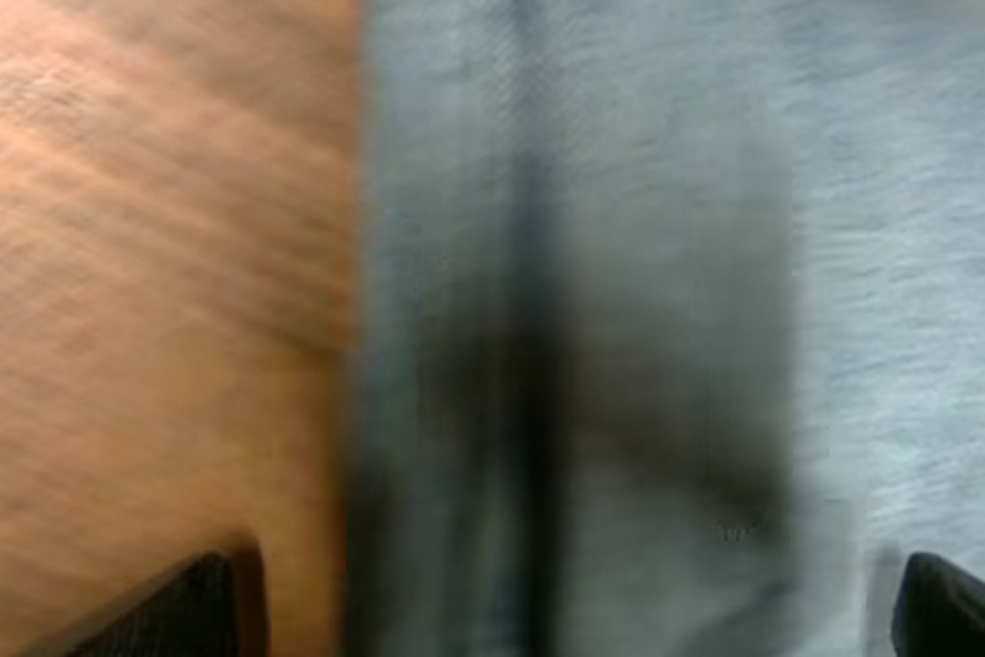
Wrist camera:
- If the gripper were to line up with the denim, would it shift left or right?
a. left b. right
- b
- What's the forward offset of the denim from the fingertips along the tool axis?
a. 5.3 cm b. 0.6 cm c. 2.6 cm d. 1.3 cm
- a
